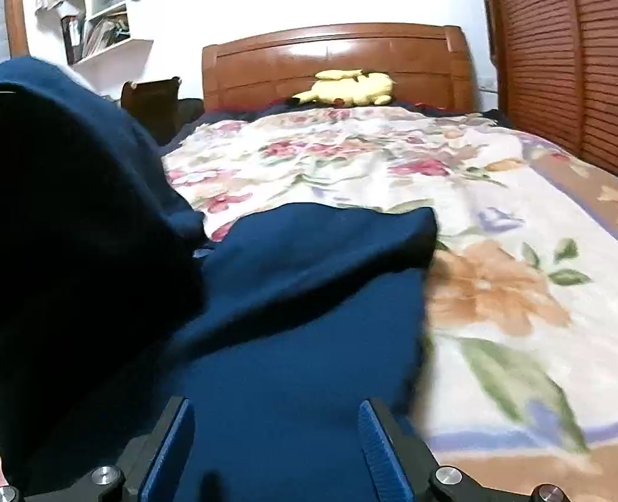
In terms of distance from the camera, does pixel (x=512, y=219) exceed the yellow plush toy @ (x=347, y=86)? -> No.
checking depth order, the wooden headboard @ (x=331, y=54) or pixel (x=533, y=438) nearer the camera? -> pixel (x=533, y=438)
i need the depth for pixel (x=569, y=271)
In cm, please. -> 31
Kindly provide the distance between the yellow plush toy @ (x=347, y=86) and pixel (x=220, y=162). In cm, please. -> 93
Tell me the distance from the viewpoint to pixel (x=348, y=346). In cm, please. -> 19
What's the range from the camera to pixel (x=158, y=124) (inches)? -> 59
